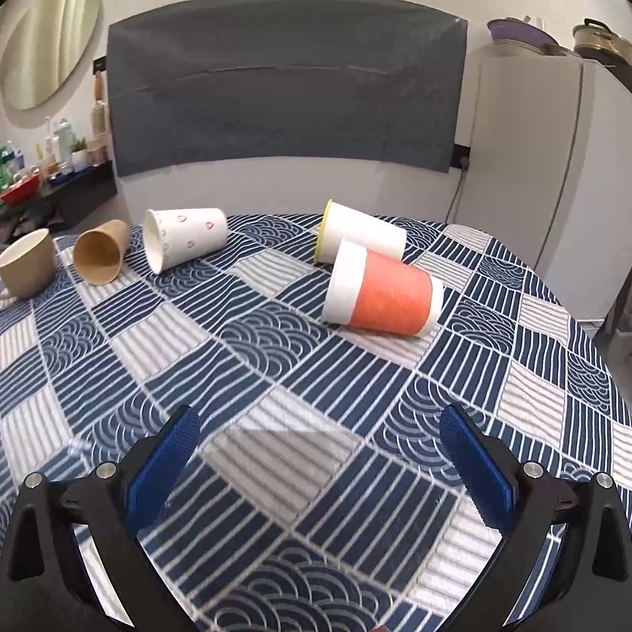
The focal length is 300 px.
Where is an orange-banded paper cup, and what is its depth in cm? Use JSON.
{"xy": [377, 292], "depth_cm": 21.7}
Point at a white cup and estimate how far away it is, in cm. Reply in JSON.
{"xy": [180, 236], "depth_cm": 28.5}
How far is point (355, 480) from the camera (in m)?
0.160
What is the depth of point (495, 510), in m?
0.061
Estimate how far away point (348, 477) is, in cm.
16.1
